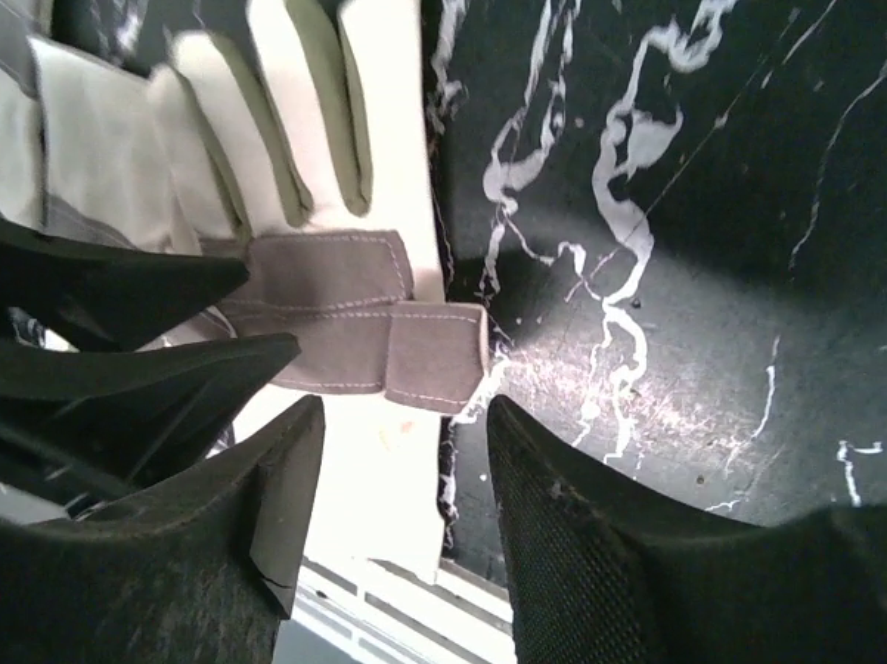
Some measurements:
TCP approach distance the banded glove located at x=301, y=163 = 129 millimeters.
the banded glove located at x=301, y=163 sideways distance from gripper = 46 millimeters to the left.
